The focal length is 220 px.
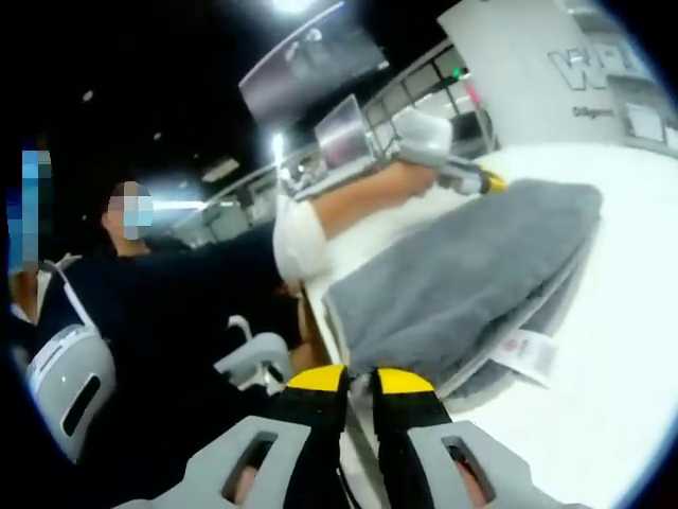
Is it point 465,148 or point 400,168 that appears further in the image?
point 465,148

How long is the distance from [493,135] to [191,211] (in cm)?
598.0

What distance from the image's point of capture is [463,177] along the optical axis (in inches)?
10.40

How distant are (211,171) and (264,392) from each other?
5014 millimetres

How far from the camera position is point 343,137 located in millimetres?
741

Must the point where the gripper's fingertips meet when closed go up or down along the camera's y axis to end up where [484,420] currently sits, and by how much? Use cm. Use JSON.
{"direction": "down", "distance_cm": 2.7}

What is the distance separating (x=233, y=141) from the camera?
134.60 inches

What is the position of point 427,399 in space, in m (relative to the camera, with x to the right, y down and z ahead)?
(0.029, 0.053, 0.073)

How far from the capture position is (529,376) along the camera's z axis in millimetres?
86

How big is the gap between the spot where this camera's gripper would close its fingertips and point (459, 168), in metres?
0.276

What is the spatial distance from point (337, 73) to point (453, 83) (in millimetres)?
3426

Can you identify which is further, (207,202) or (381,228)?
(207,202)

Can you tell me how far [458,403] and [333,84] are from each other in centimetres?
87.7

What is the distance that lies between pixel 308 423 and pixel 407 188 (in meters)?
0.283

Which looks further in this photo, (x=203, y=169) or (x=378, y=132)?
(x=378, y=132)

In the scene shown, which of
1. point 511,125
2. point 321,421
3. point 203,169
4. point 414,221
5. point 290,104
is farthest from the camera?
point 203,169

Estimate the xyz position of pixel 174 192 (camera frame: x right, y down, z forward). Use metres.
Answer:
(-3.720, -1.469, 3.393)

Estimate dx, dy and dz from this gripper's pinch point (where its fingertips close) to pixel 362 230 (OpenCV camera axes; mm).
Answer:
(9, -126, 359)

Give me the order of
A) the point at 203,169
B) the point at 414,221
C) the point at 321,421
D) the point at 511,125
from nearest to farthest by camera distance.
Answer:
the point at 321,421
the point at 414,221
the point at 511,125
the point at 203,169

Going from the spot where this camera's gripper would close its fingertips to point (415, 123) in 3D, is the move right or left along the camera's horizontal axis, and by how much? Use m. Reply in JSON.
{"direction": "right", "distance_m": 0.064}

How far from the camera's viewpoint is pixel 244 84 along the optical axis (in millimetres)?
689

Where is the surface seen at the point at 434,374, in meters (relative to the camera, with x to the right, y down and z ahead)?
(0.044, 0.061, 0.106)

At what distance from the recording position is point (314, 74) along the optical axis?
1.955 ft

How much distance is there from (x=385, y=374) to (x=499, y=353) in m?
0.076

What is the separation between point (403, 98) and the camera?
359.6cm

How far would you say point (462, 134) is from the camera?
8.731ft

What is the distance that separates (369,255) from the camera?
1.136 ft
